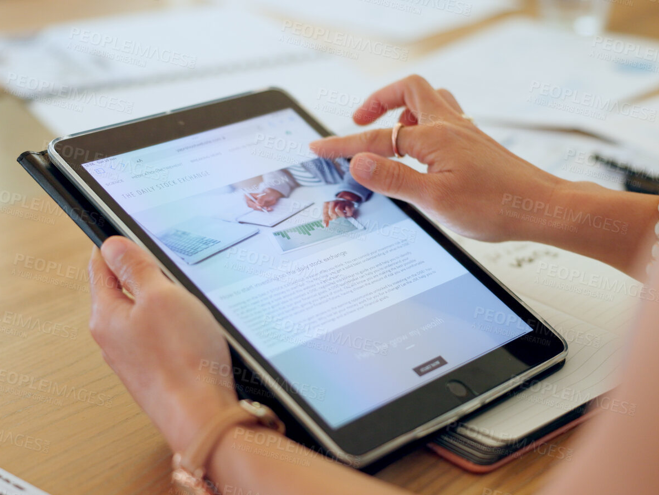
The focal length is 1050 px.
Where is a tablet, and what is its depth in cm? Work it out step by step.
Pixel: (307, 279)
Endpoints: (100, 127), (497, 396)
Apparent size = sqrt((497 - 100)**2 + (396 - 127)**2) = 480 px
Actual size ~ 20.0 cm
Distance from the camera = focal length * actual size / apparent size = 1050 * 20.0 / 480 = 43.8 cm
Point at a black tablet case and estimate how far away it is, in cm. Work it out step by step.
Pixel: (108, 228)
Endpoints: (17, 157), (373, 471)
Apparent size = sqrt((373 - 17)**2 + (471 - 157)**2) = 475 px
Actual size ~ 19.6 cm
Distance from the camera = focal length * actual size / apparent size = 1050 * 19.6 / 475 = 43.3 cm
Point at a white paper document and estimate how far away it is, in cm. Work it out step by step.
Pixel: (139, 101)
Endpoints: (29, 110), (379, 81)
Apparent size = sqrt((379 - 29)**2 + (110 - 81)**2) = 351 px
Actual size ~ 23.6 cm
Distance from the camera = focal length * actual size / apparent size = 1050 * 23.6 / 351 = 70.6 cm
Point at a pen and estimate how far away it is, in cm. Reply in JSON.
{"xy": [633, 175], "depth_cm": 60.2}
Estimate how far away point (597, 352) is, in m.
0.461
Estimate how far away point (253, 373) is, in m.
0.407
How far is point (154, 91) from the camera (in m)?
0.709
